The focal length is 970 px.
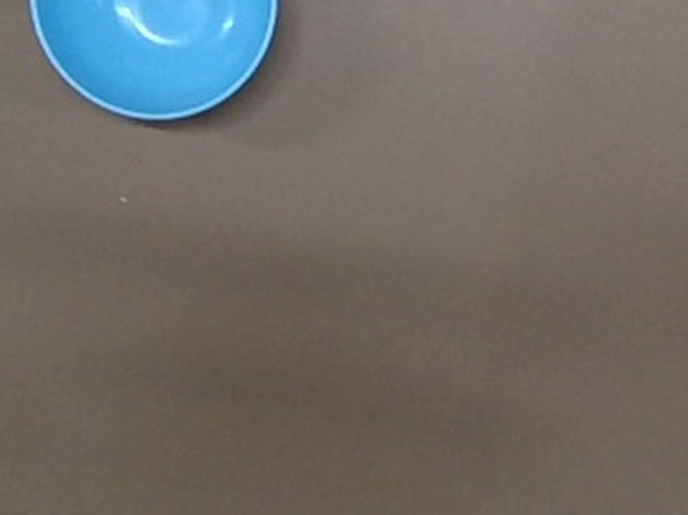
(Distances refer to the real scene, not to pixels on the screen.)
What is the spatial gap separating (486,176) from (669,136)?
11.7 centimetres

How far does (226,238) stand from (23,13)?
0.18 metres

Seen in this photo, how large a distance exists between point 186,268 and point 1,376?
0.14 meters

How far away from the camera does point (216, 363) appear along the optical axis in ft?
2.04

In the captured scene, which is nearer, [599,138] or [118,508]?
[599,138]

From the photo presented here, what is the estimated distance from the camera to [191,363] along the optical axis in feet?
2.04

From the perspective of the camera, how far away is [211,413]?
0.63m

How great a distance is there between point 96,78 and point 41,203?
94mm

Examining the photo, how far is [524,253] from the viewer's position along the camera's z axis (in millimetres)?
603

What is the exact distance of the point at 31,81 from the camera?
0.59m

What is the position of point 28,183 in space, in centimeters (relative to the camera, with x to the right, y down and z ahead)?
(-19.1, -4.6, 60.3)

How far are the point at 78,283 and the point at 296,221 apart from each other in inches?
5.50

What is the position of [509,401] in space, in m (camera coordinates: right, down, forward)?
(0.106, 0.091, 0.622)

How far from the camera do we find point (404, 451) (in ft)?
2.07

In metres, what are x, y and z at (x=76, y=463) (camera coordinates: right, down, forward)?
(-0.168, 0.129, 0.638)

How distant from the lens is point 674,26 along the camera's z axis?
572 millimetres

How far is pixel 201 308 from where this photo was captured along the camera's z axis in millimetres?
615

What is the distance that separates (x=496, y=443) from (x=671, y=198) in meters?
0.19

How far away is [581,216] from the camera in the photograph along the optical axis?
0.60 m

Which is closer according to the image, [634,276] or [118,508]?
[634,276]
